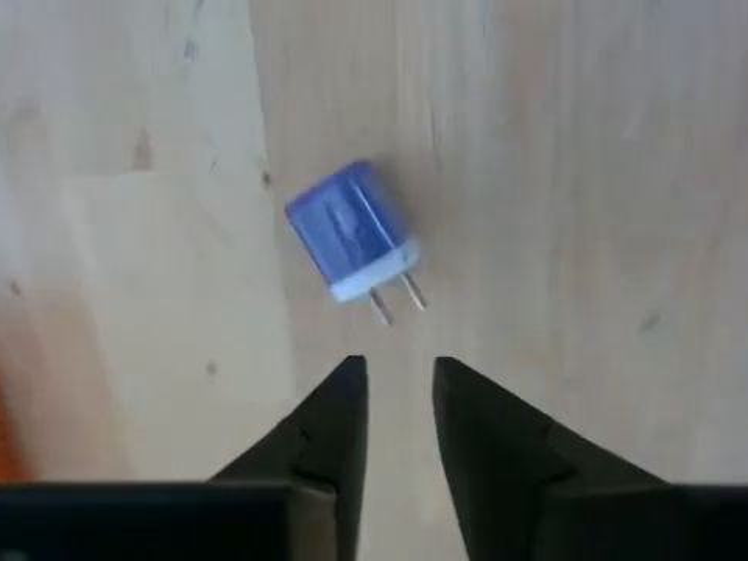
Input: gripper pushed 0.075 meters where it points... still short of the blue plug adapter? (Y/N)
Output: N
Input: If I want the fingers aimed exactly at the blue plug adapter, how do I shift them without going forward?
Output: Left by 0.010 meters and up by 0.018 meters
